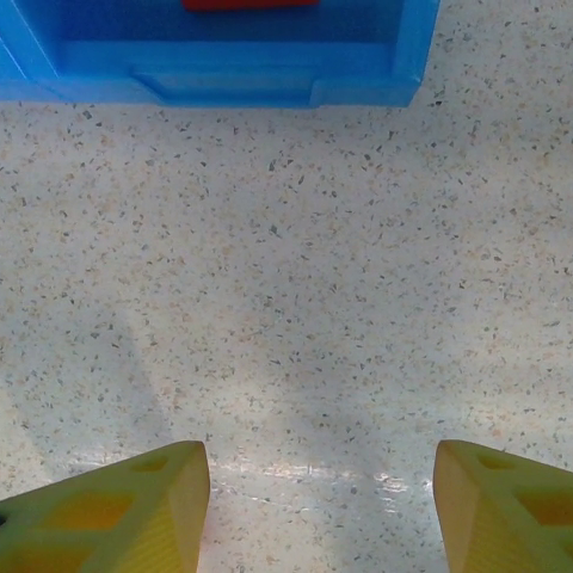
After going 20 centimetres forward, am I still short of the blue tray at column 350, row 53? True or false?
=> False.
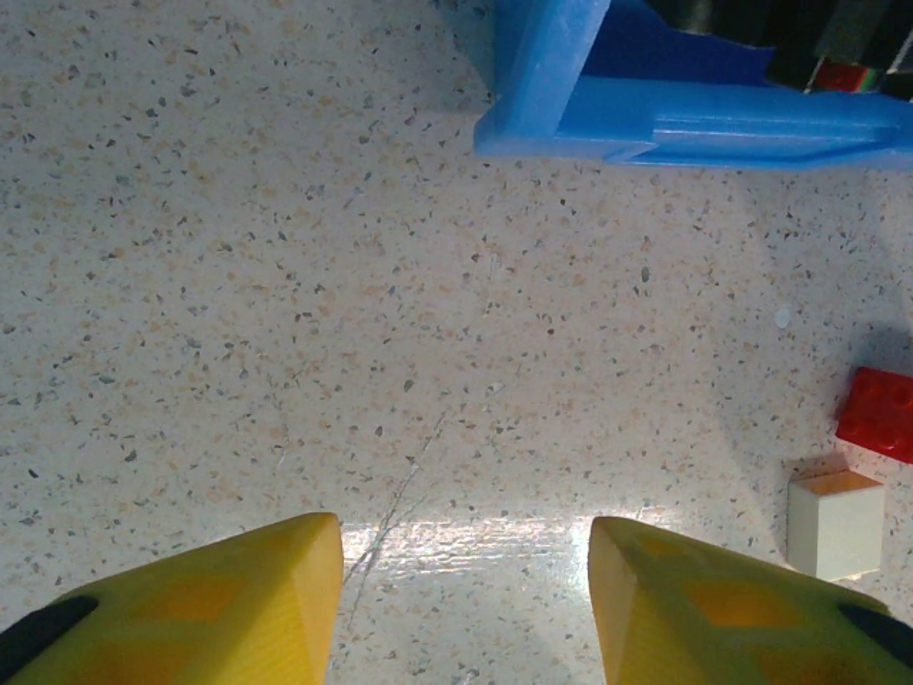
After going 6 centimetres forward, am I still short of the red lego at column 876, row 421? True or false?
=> True.
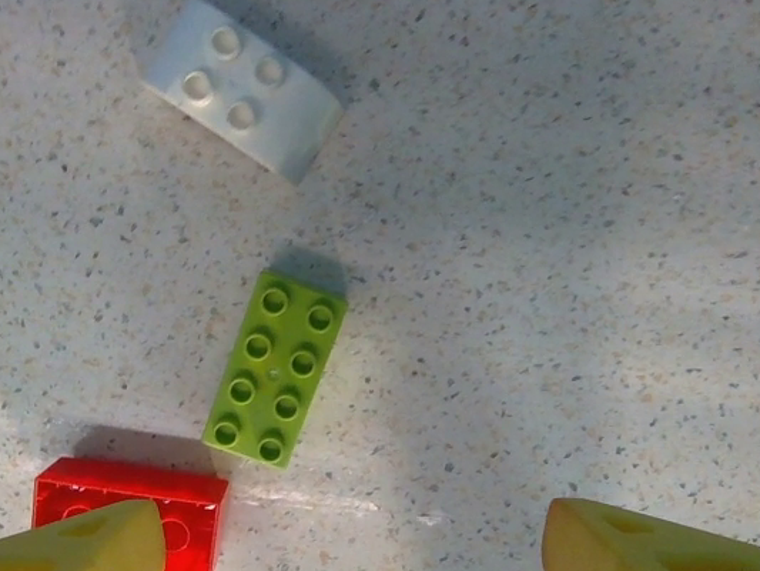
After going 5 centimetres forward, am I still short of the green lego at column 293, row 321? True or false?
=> True.
